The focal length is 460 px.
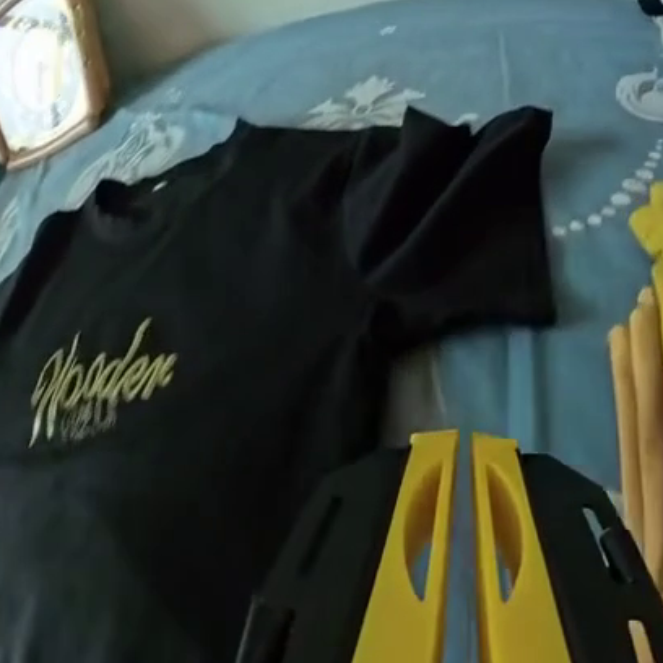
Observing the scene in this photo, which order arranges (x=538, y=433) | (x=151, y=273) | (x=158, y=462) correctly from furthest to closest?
(x=151, y=273), (x=158, y=462), (x=538, y=433)

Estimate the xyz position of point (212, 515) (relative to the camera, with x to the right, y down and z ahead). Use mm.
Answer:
(-92, 127, 315)

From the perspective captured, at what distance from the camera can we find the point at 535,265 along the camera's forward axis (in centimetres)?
32.4

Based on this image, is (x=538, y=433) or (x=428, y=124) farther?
(x=428, y=124)

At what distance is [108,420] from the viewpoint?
1.395 ft

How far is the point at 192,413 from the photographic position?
0.378m

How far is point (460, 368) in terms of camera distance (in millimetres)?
309

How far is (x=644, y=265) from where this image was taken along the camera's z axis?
29.8 centimetres

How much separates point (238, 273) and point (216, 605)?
29.1cm

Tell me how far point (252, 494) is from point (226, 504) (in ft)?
0.074

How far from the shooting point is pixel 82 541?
0.357 m

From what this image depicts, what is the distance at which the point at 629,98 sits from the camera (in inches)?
16.45

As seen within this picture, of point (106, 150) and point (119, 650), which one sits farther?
point (106, 150)

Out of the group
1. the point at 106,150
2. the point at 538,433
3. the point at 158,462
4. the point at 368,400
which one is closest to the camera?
the point at 538,433

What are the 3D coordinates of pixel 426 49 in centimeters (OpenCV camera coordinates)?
(10.4, -40.2, 59.1)

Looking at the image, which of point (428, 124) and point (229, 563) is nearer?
point (229, 563)

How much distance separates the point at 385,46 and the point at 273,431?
0.588 m

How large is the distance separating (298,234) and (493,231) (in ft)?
0.596

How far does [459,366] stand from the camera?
311mm

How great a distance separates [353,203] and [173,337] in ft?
0.683

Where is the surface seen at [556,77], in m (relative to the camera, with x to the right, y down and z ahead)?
(0.239, -0.321, 0.472)

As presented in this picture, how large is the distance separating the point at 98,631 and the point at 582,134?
0.628 meters

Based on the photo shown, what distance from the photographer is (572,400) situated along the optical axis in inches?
10.37
